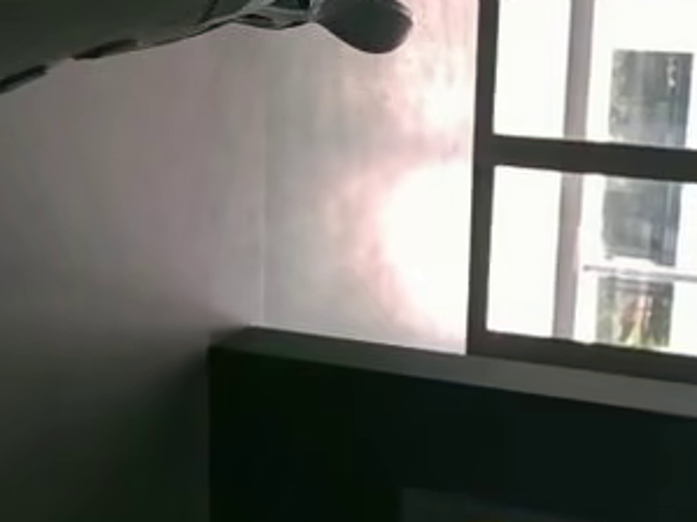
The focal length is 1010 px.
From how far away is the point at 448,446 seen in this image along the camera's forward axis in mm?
376

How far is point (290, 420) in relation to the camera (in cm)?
40.5

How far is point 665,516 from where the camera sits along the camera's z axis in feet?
1.12

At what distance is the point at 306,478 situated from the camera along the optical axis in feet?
1.33

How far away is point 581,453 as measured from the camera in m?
0.35

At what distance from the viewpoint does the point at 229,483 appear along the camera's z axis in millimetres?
424

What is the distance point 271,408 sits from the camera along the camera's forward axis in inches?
16.10
